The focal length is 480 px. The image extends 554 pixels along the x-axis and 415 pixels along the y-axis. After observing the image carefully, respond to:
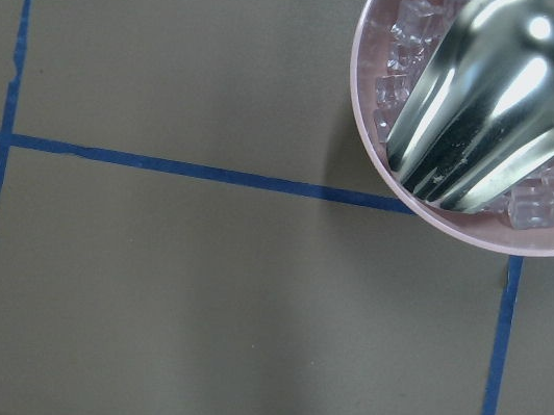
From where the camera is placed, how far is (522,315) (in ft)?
1.157

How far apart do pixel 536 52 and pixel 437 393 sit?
0.800 ft

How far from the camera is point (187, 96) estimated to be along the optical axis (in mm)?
372

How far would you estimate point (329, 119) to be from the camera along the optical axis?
1.193ft

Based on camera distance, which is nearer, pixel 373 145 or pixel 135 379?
pixel 373 145

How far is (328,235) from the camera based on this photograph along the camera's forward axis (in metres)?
0.364

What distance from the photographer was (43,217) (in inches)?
15.02

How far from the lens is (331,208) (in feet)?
1.193

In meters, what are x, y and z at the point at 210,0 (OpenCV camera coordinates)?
(-0.051, -0.159, 0.370)

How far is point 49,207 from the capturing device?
381mm

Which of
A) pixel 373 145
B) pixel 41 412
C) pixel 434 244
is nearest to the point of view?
pixel 373 145

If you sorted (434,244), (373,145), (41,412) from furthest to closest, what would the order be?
(41,412) > (434,244) > (373,145)

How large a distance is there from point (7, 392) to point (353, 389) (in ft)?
0.897

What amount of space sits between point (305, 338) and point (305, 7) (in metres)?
0.251

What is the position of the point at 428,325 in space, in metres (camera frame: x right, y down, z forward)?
(0.113, 0.088, 0.358)

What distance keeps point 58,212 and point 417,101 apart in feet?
0.920

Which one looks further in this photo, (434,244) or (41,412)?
(41,412)

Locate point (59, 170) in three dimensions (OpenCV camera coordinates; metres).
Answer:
(-0.171, -0.030, 0.380)

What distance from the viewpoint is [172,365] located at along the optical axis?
1.226 ft

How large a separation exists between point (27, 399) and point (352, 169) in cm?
31.4

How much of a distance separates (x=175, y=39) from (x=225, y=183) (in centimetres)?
11.9

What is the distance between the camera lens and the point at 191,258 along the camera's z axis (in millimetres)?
372
